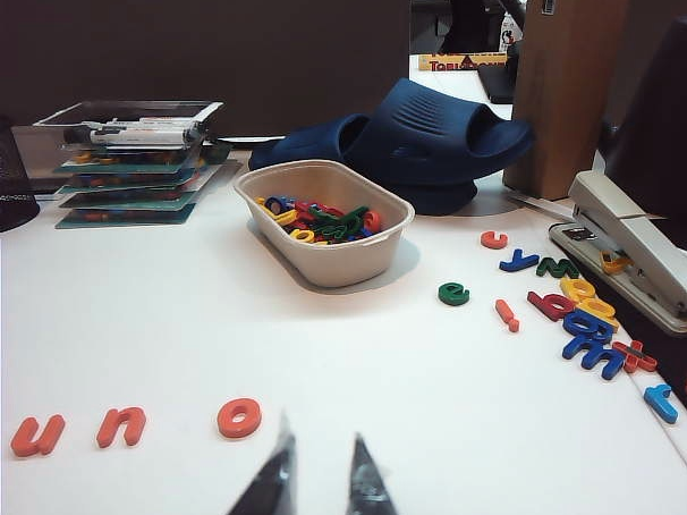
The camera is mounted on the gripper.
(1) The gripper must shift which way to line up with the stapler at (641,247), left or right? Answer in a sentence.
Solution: For alignment with the stapler at (641,247), the direction of travel is right.
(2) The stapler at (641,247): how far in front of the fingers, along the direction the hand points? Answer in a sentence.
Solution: Counting only the direction the gripper points, the stapler at (641,247) is ahead of the jaw tips by 263mm.
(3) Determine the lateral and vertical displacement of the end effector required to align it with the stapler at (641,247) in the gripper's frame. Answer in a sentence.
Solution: To center the stapler at (641,247) on the tool axis, the gripper moves 201mm to the right and 115mm down.
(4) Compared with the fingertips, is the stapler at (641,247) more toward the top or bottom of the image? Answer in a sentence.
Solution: The stapler at (641,247) is closer to the top edge than the fingertips.
